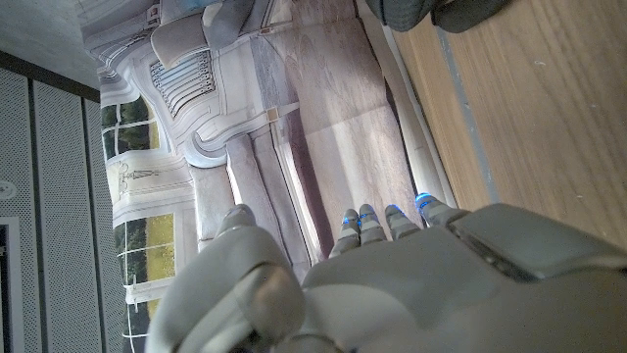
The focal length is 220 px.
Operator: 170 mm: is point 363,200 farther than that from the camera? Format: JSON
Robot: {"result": true}
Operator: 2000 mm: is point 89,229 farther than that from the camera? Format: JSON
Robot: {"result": false}
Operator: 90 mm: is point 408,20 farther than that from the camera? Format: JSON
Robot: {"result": true}
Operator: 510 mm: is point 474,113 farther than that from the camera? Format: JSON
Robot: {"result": false}
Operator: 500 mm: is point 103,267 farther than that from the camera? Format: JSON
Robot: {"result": true}
